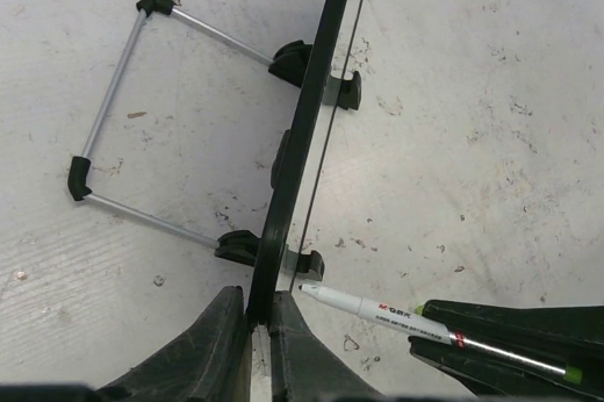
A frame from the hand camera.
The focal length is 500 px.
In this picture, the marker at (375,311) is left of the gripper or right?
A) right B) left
A

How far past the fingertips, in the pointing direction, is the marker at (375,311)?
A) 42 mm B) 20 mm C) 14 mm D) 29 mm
A

